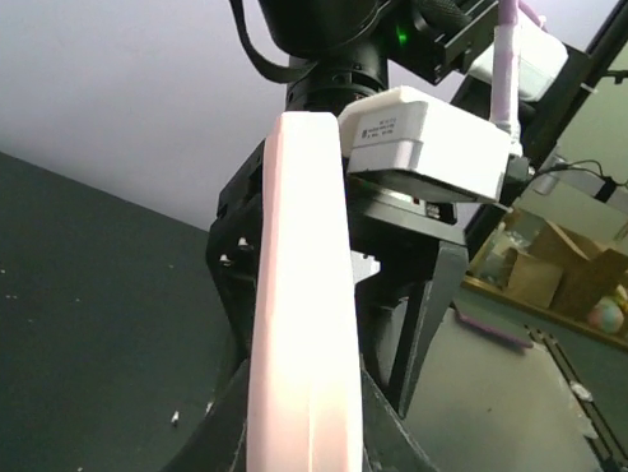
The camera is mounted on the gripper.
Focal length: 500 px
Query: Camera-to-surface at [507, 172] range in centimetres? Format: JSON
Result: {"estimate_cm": 17.1}
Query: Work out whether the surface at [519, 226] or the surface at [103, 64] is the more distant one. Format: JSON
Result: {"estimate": "surface at [519, 226]"}
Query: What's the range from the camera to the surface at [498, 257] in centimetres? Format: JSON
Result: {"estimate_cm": 313.0}
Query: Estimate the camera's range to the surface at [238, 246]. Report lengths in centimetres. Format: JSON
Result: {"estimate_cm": 22.0}
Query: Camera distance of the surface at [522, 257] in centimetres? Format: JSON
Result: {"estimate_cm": 310.7}
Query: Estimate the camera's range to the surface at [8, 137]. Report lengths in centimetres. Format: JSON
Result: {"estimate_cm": 75.4}
